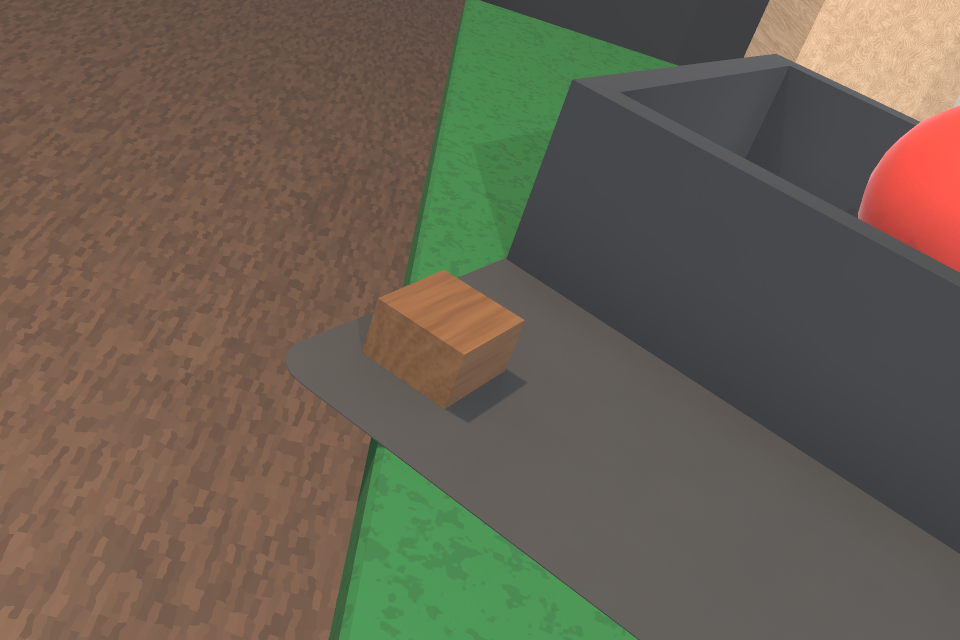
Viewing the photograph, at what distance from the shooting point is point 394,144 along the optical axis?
6.926ft

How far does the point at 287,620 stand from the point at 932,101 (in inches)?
56.04

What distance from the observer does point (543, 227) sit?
0.377 m

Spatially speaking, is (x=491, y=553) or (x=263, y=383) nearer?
(x=491, y=553)

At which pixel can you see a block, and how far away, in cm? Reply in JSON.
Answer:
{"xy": [442, 337], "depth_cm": 29.0}

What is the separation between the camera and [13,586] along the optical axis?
3.064 feet

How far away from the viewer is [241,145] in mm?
1879

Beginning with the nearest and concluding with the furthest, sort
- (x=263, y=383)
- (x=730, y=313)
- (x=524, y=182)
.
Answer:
(x=730, y=313) → (x=524, y=182) → (x=263, y=383)

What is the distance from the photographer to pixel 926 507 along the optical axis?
1.041 feet

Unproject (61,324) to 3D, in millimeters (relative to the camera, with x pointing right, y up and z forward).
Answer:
(-534, -6, 1276)

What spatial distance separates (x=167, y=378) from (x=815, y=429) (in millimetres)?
1047

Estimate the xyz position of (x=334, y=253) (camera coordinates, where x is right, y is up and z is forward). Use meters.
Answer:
(-0.239, 0.109, 1.644)

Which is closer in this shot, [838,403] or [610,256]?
[838,403]

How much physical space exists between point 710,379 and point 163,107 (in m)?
1.760

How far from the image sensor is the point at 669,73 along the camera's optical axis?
404mm

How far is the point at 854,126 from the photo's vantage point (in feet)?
1.579

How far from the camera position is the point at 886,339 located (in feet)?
1.022

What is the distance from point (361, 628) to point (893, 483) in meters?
0.190
